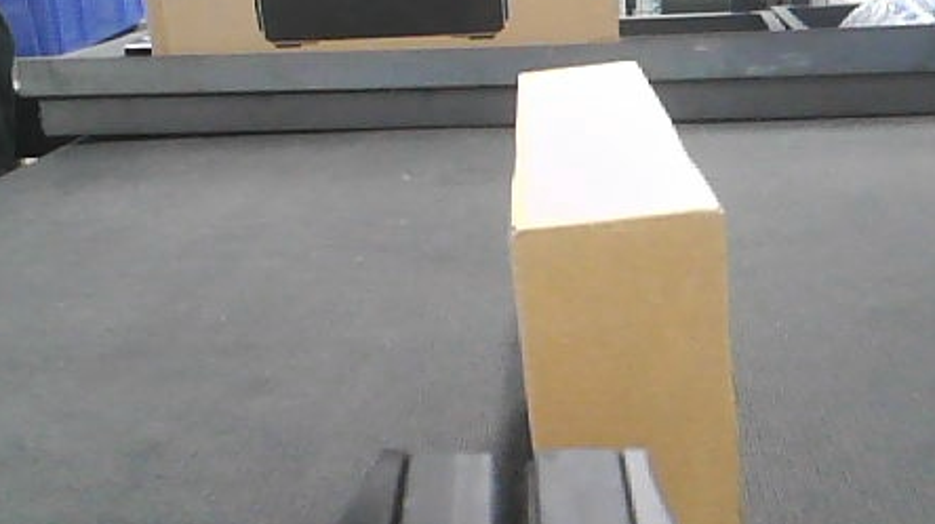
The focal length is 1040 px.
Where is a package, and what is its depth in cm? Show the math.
Pixel: (622, 293)
Opposite edges: (523, 348), (729, 336)
Size in pixels = √((729 - 523)² + (348 - 336)²) = 206 px
Real size ≈ 4.9 cm
Distance = focal length × real size / size in pixels = 1040 × 4.9 / 206 = 24.7 cm
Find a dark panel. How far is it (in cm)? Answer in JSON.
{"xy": [380, 1], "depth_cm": 100.5}
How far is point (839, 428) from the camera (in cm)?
45.7
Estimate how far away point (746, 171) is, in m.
0.817
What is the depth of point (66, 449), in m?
0.476
